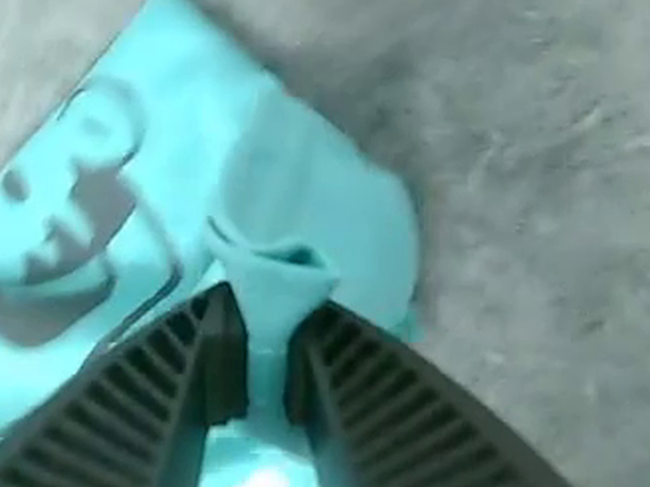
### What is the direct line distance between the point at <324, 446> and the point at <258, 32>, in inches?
6.4 inches

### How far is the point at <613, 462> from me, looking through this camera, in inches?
10.6 inches

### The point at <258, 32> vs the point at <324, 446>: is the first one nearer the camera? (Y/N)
N

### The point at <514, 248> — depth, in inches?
10.1 inches

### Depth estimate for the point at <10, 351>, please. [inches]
9.9 inches

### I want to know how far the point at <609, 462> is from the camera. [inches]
10.6 inches

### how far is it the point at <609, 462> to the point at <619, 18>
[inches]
5.0 inches

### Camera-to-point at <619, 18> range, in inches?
9.4 inches

